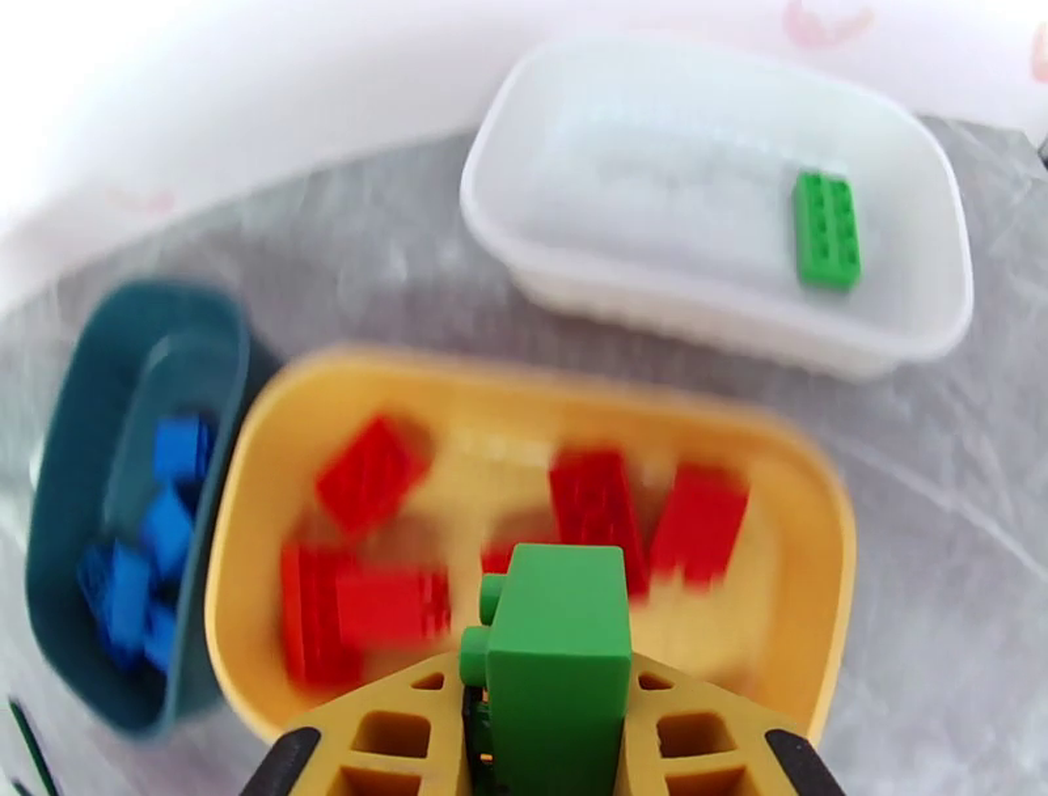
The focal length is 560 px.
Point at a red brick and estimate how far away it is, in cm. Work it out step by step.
Location: (375, 473)
Opposite edges: (343, 449), (400, 504)
Span in the image = √((400 − 343)² + (504 − 449)²) = 79 px
Real span ≈ 3.6 cm
Depth = focal length × real span / span in the image = 560 × 3.6 / 79 = 25.5 cm
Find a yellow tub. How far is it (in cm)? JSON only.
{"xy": [806, 524], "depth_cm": 19.0}
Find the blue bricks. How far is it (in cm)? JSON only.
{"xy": [165, 530], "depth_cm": 23.0}
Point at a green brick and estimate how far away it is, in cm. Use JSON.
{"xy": [566, 648], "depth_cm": 6.0}
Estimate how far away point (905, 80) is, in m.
0.26
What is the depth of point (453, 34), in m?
0.25
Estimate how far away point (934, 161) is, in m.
0.21
